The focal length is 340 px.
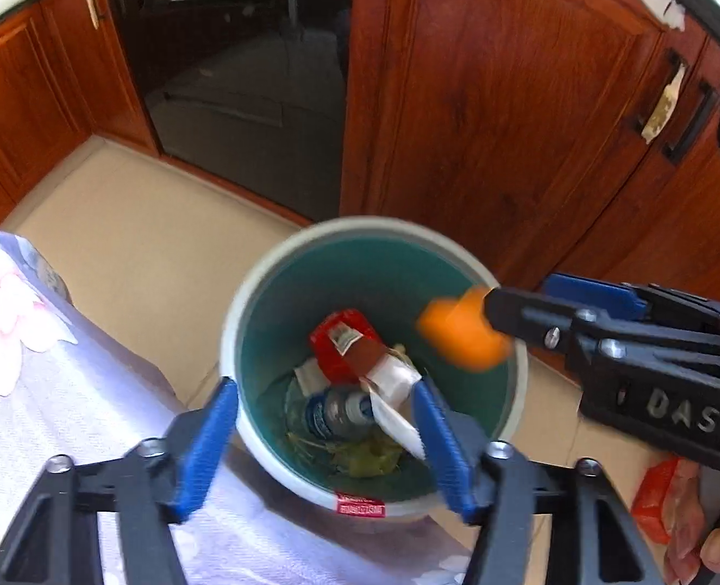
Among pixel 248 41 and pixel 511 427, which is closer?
pixel 511 427

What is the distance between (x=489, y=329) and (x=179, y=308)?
718 millimetres

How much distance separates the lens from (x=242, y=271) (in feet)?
2.436

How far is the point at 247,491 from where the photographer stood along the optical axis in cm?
15.5

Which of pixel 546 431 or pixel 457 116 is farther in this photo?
pixel 546 431

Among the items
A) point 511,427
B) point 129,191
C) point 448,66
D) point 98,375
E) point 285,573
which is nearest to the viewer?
point 285,573

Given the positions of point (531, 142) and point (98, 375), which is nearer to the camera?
point (98, 375)

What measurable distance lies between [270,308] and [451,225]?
0.331m

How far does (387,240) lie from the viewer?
291 mm

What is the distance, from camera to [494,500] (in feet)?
0.198

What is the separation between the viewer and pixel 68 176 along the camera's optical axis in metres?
0.860

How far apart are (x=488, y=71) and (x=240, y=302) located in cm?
34.0

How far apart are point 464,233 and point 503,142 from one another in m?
0.176

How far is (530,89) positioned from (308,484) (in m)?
0.406

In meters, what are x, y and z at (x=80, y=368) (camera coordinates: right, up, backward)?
(-0.171, -0.047, -0.148)

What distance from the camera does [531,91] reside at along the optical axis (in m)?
0.275

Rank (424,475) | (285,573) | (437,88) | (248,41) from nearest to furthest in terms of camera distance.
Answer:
(285,573) → (424,475) → (437,88) → (248,41)

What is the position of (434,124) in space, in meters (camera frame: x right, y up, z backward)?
(0.098, 0.209, -0.375)

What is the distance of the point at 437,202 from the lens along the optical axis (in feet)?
1.569

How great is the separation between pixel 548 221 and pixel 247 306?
383 millimetres

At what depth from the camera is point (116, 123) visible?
2.438 feet

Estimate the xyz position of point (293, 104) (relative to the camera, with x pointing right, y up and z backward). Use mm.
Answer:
(-96, 294, -453)

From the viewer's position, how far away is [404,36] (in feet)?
0.957
